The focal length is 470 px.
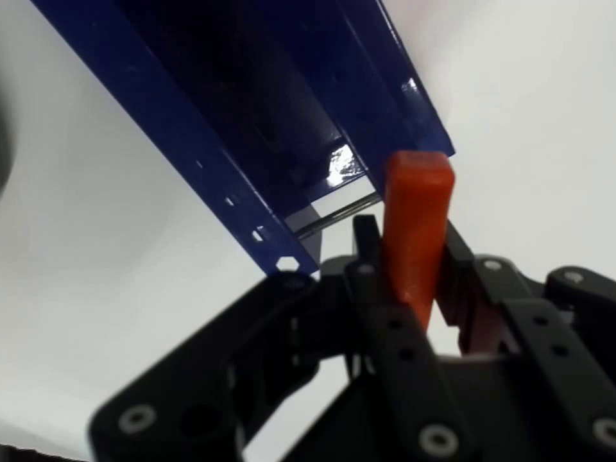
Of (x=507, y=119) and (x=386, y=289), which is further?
(x=507, y=119)

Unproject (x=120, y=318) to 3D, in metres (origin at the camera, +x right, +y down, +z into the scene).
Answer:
(-0.148, 0.070, 0.385)

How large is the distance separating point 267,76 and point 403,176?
16.0 cm

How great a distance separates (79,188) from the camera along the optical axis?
0.330 m

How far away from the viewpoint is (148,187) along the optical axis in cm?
32.4

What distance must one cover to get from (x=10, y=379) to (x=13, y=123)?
245mm

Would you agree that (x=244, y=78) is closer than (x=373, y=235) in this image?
No

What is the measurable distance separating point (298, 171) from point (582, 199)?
0.184m

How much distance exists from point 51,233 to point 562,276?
341 mm

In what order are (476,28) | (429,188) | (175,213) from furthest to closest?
(175,213), (476,28), (429,188)

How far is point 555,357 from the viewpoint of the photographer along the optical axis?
0.083 meters

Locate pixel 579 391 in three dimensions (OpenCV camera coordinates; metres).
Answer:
(0.045, 0.027, 0.075)

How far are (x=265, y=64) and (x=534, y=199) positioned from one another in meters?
0.189

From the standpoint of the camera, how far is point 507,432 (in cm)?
7.6

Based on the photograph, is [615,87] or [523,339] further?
[615,87]

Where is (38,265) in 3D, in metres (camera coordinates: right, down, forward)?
(-0.201, 0.026, 0.366)

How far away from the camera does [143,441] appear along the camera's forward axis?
76 mm

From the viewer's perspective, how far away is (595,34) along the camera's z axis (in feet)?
0.817

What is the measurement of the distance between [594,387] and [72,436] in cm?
50.8

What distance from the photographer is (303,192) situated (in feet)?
0.968

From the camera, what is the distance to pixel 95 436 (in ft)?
0.253

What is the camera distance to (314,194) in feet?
0.976

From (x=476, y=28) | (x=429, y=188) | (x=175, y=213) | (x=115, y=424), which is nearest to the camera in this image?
(x=115, y=424)
